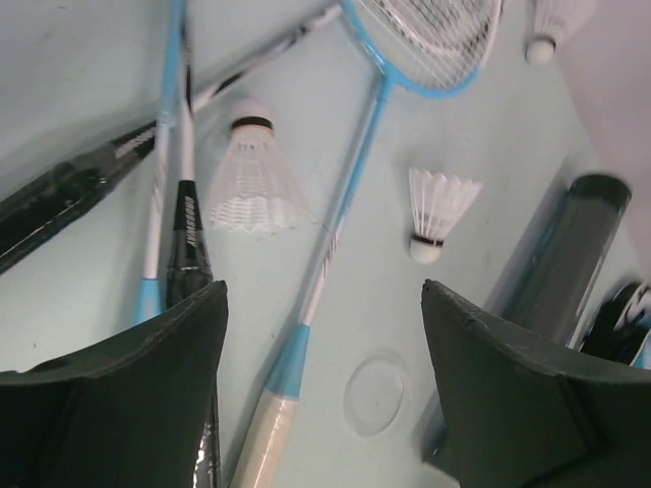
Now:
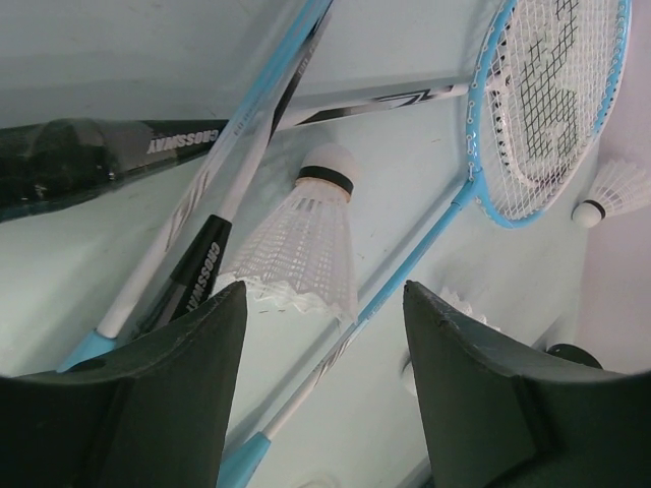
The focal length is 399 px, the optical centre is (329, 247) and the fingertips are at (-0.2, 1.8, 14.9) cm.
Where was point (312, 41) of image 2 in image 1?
[186, 39]
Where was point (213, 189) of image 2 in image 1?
[170, 165]
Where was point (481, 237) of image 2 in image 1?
[430, 116]
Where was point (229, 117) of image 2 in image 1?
[157, 116]
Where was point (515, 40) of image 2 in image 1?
out of view
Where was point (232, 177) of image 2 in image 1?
[179, 152]
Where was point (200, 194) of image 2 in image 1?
[163, 171]
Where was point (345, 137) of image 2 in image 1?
[256, 91]
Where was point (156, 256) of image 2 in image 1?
[156, 219]
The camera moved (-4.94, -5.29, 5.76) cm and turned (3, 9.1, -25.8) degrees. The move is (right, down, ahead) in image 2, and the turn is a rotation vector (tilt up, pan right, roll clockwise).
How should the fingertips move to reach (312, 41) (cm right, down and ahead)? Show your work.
Match in image 1: (186, 39)
Lens distortion: small
With the camera's turn undone = (186, 39) rotated by (-3, -9.1, 25.8) degrees = (224, -1)
Disparity in x = 224 − 312 = -88 px
Pixels from centre = 224 − 329 = -105 px
Depth = (focal length × move right − pixels from centre × move ahead) / disparity = (399 × (-4.94) − (-105) × 5.76) / (-88) = (-1971.06 − (-604.8)) / (-88) = -1366.26 / (-88) = 15.5 cm
Right of the camera = (x − centre x) × depth / focal length = (312 − 329) × 15.5 / 399 = -0.7 cm
Down from the camera = (y − centre y) × depth / focal length = (41 − 247) × 15.5 / 399 = -8.0 cm
From the fingertips = (right, down, depth) − fingertips = (-0.7, -8.0, 15.5) − (-0.2, 1.8, 14.9) = (-0.5, -9.8, 0.6) cm
Would the fingertips close on that exact spot? no
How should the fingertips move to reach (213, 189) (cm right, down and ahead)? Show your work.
Match in image 1: (170, 165)
Lens distortion: small
With the camera's turn undone = (170, 165) rotated by (-3, -9.1, 25.8) degrees = (148, 102)
Disparity in y = 102 − 189 = -87 px
Pixels from centre = 102 − 247 = -145 px
Depth = (focal length × move down − pixels from centre × move ahead) / disparity = (399 × (-5.29) − (-145) × 5.76) / (-87) = (-2110.71 − (-835.2)) / (-87) = -1275.51 / (-87) = 14.7 cm
Right of the camera = (x − centre x) × depth / focal length = (213 − 329) × 14.7 / 399 = -4.3 cm
Down from the camera = (y − centre y) × depth / focal length = (189 − 247) × 14.7 / 399 = -2.1 cm
From the fingertips = (right, down, depth) − fingertips = (-4.3, -2.1, 14.7) − (-0.2, 1.8, 14.9) = (-4.1, -3.9, -0.2) cm
Would the fingertips close on that exact spot? no
